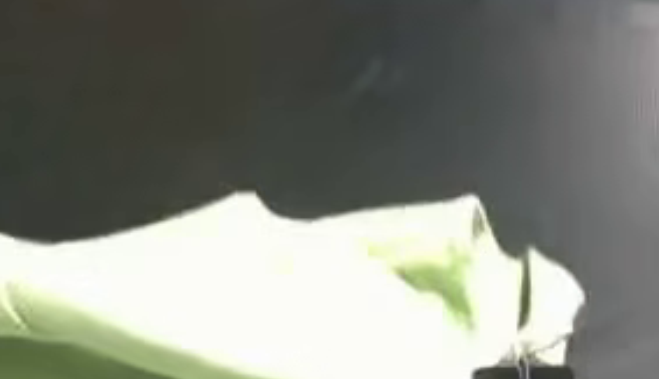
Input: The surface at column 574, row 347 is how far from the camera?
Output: 11.1 in
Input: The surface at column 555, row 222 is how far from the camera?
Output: 13.4 in
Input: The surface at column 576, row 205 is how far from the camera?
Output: 13.7 in
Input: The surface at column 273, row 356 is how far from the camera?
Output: 10.4 in
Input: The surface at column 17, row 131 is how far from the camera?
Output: 17.7 in
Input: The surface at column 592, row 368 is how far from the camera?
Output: 10.8 in
